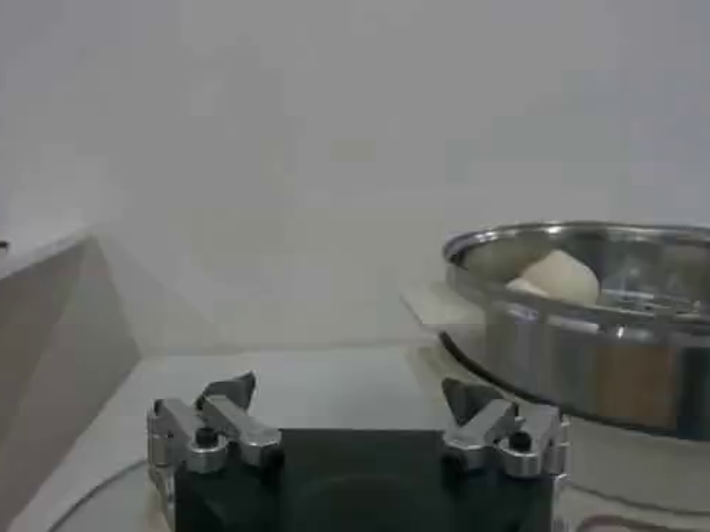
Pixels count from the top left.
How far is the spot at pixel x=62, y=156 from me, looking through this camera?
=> Looks like 65.4 cm.
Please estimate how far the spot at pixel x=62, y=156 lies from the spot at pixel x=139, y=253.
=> Straight line: 17.2 cm.
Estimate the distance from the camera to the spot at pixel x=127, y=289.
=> That's 71.5 cm.
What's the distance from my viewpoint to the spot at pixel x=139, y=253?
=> The depth is 70.0 cm.
